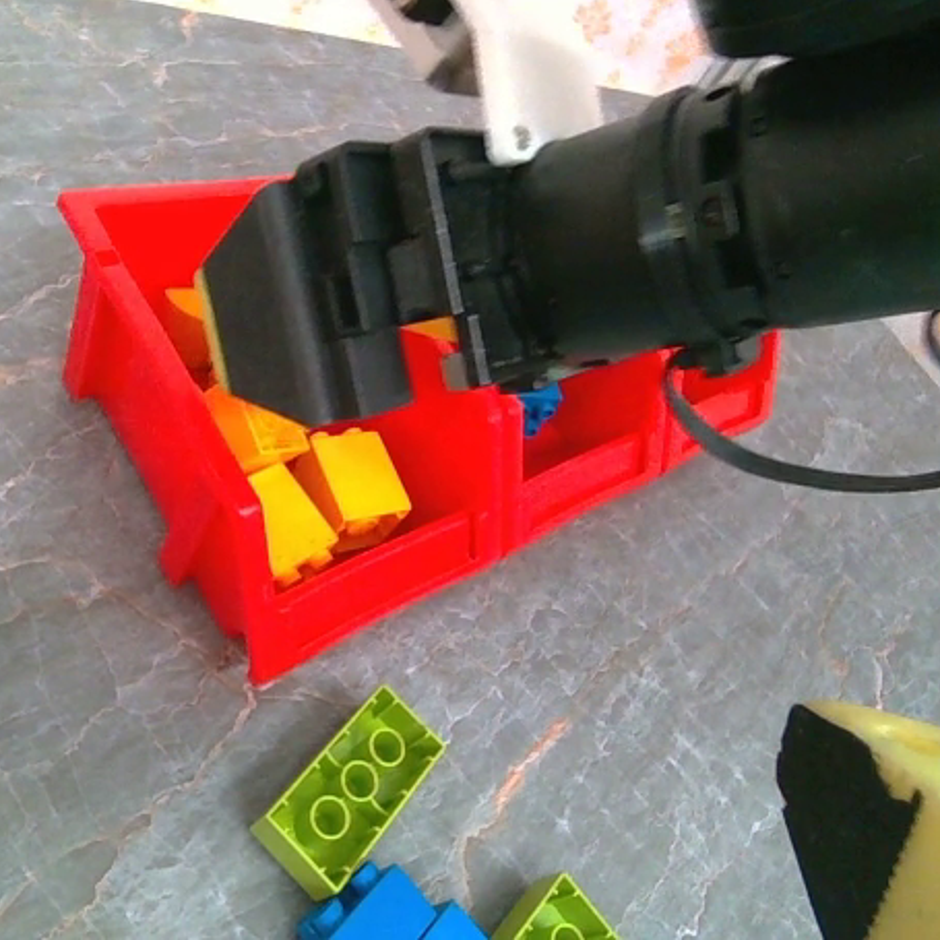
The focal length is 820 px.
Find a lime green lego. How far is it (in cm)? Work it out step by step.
Location: (323, 827)
Opposite edges: (287, 869), (421, 720)
Size in the image = sqrt((421 - 287)**2 + (869 - 720)**2) = 200 px
Real size ~ 6.6 cm
Distance from the camera = focal length * real size / size in the image = 820 * 6.6 / 200 = 27.1 cm
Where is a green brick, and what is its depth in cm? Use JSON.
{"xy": [552, 910], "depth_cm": 27.3}
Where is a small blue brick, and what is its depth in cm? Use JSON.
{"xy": [379, 907], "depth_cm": 23.7}
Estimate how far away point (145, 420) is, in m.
0.30
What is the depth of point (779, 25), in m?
0.13
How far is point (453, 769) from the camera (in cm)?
30.6
